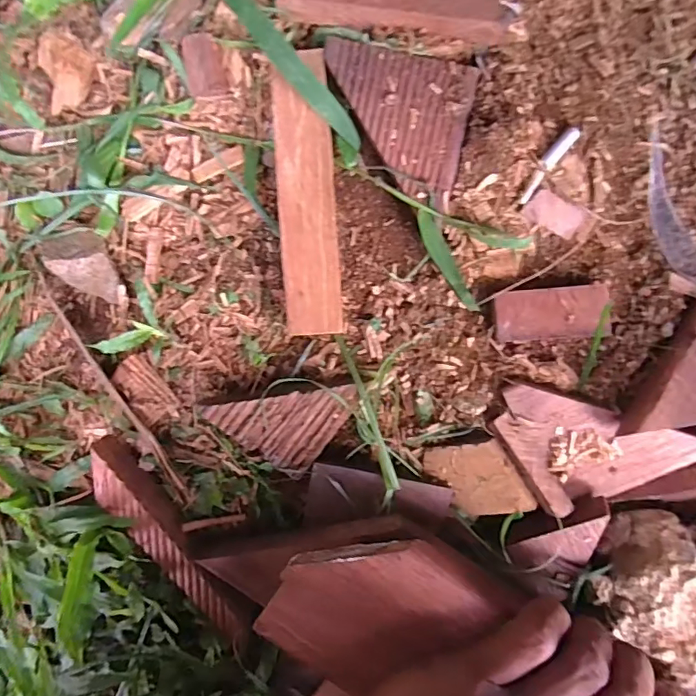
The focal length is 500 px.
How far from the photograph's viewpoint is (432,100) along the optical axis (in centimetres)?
28.3

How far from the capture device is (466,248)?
302mm

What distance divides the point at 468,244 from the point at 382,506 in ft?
0.539

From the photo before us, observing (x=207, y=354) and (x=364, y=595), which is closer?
(x=364, y=595)

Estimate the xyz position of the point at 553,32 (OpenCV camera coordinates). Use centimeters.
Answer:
(12.8, -19.7, 30.9)

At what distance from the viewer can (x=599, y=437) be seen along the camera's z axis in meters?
0.288

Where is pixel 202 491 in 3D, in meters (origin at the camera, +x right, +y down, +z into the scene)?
(-0.089, 0.088, 0.302)

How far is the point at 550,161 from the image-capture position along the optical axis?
0.295 m

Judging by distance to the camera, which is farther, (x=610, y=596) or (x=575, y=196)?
(x=575, y=196)

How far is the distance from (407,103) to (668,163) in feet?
0.550

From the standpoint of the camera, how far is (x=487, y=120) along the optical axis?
28.2cm

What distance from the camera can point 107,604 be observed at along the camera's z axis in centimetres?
29.0

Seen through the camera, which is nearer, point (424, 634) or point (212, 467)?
point (424, 634)

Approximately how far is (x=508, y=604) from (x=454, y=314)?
161 mm

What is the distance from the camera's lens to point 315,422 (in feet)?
0.937

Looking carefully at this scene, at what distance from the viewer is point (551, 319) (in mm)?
293

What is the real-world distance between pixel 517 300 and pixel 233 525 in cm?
22.1

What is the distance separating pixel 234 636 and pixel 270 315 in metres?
0.191

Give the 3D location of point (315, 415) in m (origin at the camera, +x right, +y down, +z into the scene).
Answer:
(-0.018, 0.039, 0.285)

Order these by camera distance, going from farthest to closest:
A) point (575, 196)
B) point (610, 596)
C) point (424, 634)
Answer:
point (575, 196)
point (610, 596)
point (424, 634)

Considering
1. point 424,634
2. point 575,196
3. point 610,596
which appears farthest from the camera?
point 575,196

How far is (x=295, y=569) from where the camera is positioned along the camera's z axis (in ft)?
0.846

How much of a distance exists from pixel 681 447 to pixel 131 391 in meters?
0.321
